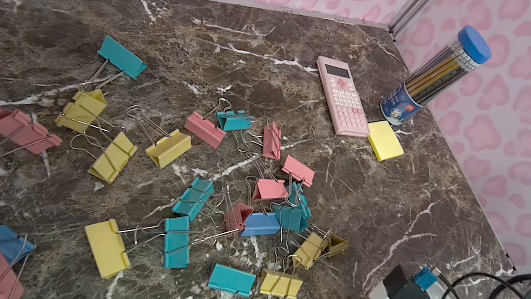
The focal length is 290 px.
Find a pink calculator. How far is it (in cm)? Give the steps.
Pixel: (339, 87)
Edges: (332, 59), (353, 136)
Size in the image = √((353 − 332)² + (136 − 59)²) = 80 px
True size ≈ 16.4 cm
Distance = focal length × true size / size in the image = 290 × 16.4 / 80 = 59.5 cm
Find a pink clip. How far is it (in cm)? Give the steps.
Pixel: (199, 126)
Edges: (188, 118), (221, 141)
Size in the image = √((221 − 188)² + (141 − 118)²) = 40 px
True size ≈ 5.1 cm
Distance = focal length × true size / size in the image = 290 × 5.1 / 40 = 37.0 cm
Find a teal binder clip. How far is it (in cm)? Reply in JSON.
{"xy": [112, 51], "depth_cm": 37.4}
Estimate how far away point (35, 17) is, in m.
0.36
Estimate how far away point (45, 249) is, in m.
0.28
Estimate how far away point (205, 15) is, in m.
0.50
